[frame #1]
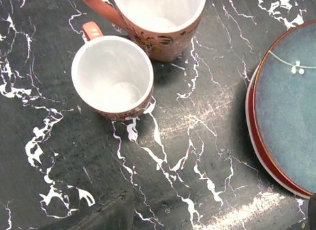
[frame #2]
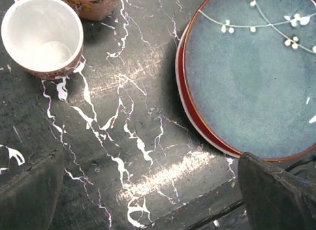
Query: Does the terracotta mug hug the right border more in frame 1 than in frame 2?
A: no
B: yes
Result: B
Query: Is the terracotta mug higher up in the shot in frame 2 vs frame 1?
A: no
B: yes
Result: B
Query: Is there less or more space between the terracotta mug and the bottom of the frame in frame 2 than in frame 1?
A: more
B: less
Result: A
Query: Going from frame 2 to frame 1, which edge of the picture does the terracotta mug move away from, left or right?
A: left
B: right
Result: A
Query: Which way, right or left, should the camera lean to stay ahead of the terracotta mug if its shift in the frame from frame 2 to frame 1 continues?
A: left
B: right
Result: B
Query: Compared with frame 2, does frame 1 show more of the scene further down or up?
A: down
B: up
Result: B
